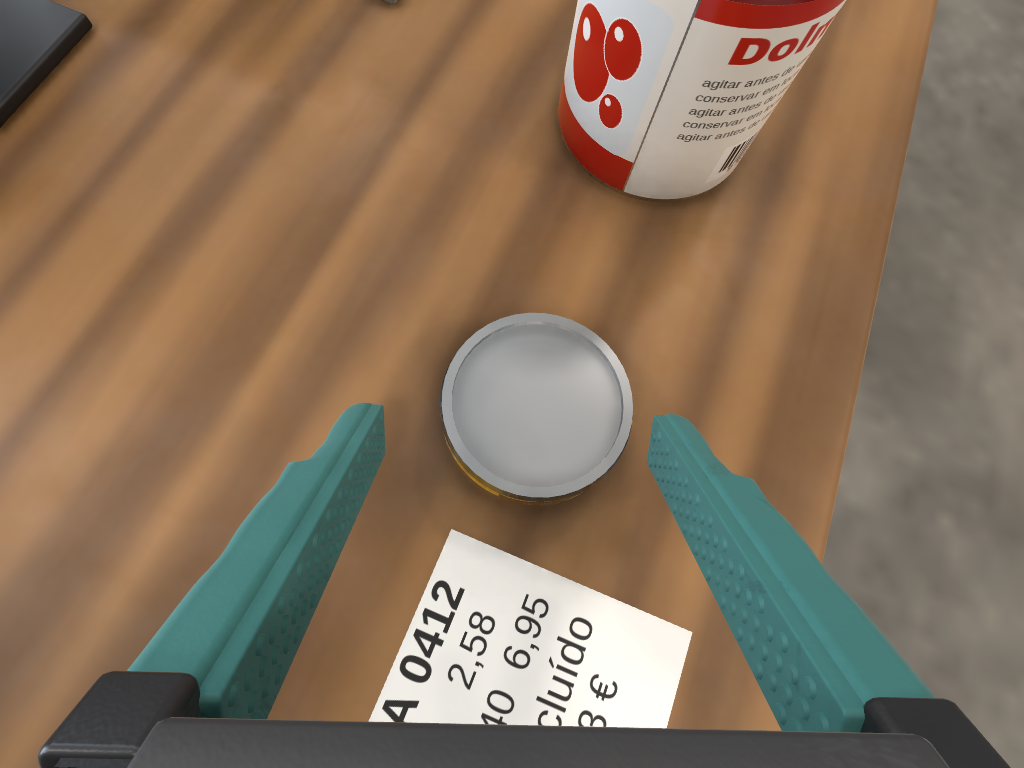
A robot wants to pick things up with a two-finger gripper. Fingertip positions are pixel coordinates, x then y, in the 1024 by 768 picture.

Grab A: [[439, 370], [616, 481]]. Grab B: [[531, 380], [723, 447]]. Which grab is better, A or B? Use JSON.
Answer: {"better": "A", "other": "finger_hits_object"}

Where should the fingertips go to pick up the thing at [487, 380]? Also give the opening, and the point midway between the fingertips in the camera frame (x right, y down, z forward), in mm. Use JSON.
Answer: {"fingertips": [[436, 376], [630, 454]], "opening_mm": 90, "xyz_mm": [9, 13, 235]}

